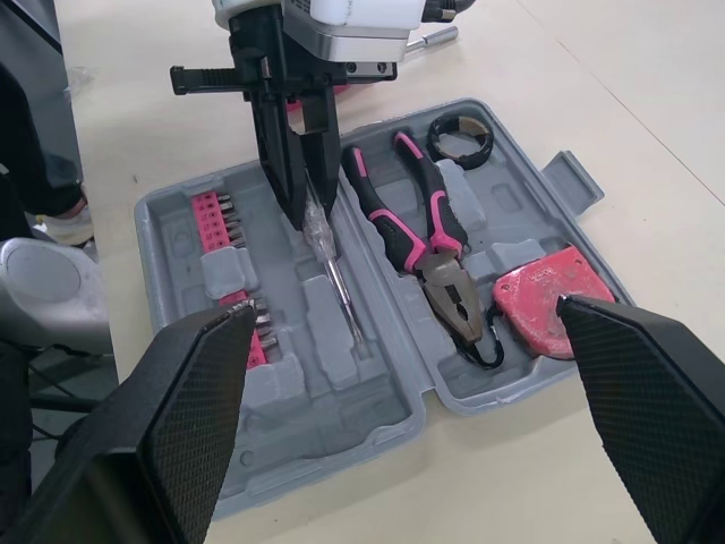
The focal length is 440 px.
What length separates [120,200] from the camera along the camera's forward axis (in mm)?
313

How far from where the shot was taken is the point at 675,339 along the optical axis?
7.0 centimetres

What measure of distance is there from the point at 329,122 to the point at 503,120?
0.16 m

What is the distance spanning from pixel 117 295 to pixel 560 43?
15.69 inches

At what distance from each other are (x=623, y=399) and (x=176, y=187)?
277 millimetres

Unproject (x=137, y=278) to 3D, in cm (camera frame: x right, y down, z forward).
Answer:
(-13.9, 0.2, 28.0)

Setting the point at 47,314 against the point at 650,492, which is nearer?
the point at 650,492

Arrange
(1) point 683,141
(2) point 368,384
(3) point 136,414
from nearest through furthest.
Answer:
(3) point 136,414, (2) point 368,384, (1) point 683,141

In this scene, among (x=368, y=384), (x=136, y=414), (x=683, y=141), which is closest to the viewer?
(x=136, y=414)

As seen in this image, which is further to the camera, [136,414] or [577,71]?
[577,71]

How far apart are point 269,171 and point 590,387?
0.20m

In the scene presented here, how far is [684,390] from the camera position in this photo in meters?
0.06

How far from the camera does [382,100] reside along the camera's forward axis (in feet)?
1.15

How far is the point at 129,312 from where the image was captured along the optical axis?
269 millimetres

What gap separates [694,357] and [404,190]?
238 millimetres

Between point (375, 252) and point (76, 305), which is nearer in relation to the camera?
point (375, 252)

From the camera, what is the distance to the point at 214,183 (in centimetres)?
28.9

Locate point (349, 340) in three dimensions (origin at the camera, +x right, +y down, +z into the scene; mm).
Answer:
(-6, 35, 243)

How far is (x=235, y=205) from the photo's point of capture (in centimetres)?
29.2

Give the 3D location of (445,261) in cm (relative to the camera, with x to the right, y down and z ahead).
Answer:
(4.9, -0.8, 25.8)

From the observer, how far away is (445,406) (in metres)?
0.23

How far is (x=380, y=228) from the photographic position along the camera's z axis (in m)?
0.27

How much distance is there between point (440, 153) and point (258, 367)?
0.18 metres
